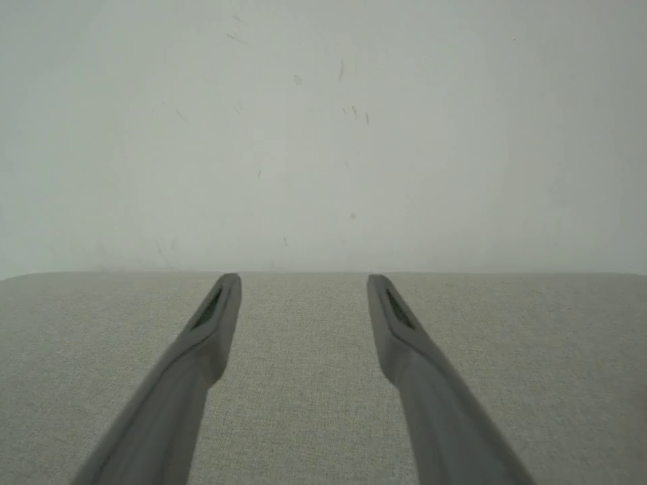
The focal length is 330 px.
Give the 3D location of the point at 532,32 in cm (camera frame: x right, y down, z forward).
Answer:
(26.0, -26.2, 41.7)

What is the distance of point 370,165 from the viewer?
20.49 inches

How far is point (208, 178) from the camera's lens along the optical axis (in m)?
0.567

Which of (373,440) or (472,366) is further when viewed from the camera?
(472,366)

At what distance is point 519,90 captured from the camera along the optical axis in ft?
1.472

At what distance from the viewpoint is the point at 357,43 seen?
17.58 inches

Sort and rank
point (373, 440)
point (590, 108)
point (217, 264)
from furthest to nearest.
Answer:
point (217, 264)
point (590, 108)
point (373, 440)

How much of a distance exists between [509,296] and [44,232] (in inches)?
34.20

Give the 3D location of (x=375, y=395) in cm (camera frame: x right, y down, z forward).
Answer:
(4.0, 11.9, 26.0)

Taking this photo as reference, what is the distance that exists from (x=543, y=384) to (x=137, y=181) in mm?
646

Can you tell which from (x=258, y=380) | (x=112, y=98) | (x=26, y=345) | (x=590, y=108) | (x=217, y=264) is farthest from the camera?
(x=217, y=264)

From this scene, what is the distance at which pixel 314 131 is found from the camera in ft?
1.666

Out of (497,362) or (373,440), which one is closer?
(373,440)

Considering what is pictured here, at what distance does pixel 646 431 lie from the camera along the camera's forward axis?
22.4 centimetres

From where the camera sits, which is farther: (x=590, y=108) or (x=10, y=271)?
(x=10, y=271)

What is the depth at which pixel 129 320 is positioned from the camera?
0.369 m

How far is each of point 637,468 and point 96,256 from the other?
847 mm

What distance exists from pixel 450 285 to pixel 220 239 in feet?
1.344

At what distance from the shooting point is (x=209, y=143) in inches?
21.18

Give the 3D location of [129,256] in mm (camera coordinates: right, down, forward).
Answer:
(-405, 29, 672)

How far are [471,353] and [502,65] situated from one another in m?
0.371

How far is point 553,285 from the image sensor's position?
414 mm

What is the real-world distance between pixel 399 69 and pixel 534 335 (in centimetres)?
36.2
